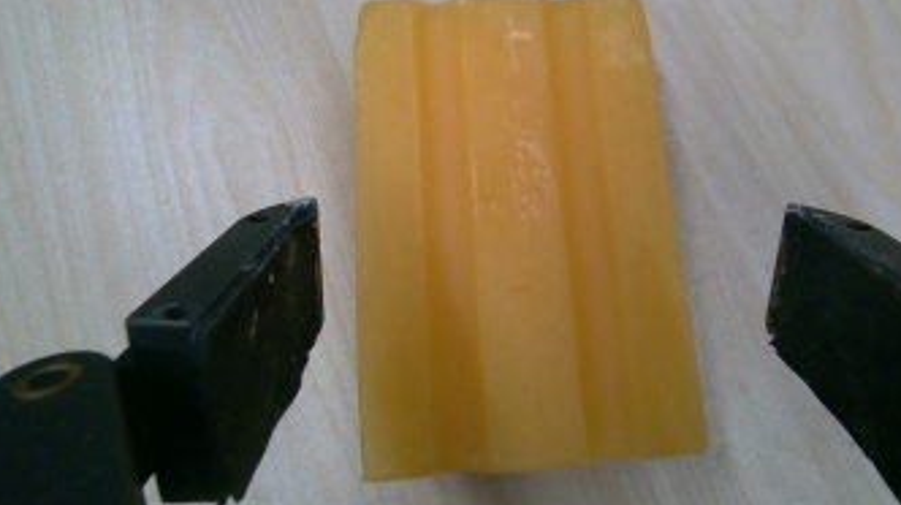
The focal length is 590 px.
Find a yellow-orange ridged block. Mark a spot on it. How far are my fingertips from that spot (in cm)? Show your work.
Where the fingertips would meet: pixel (534, 221), depth ≈ 11.2 cm
Yellow-orange ridged block: pixel (525, 329), depth ≈ 12.6 cm
Ahead = object depth - fingertip depth = 12.6 - 11.2 = 1.4 cm
Right of the fingertips ≈ -0.1 cm
Down from the fingertips ≈ 2.4 cm
Straight-line distance = √(ahead² + right² + down²) = √(1.4² + (-0.1)² + 2.4²) = 2.8 cm
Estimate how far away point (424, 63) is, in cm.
13.9
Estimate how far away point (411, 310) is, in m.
0.126
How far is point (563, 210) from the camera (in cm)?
13.2
